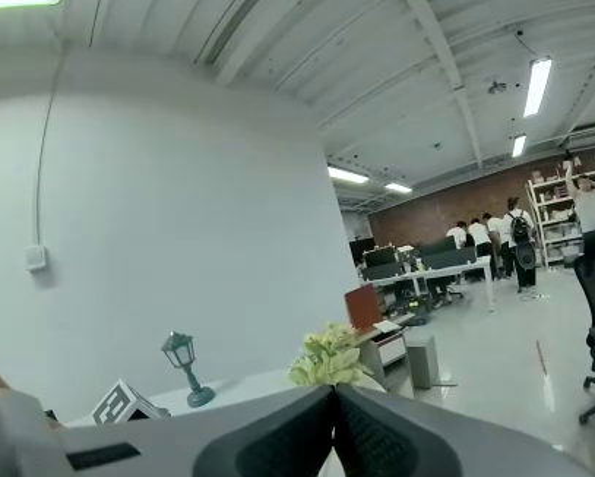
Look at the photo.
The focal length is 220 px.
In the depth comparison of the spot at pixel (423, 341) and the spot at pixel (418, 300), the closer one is the spot at pixel (423, 341).
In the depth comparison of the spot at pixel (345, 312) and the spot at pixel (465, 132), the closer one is the spot at pixel (345, 312).
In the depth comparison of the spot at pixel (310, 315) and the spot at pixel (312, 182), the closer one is the spot at pixel (310, 315).
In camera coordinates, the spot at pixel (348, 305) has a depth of 1.68 metres.
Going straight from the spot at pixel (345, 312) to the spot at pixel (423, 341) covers 0.74 metres.
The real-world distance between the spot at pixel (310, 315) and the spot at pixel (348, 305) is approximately 0.40 metres.
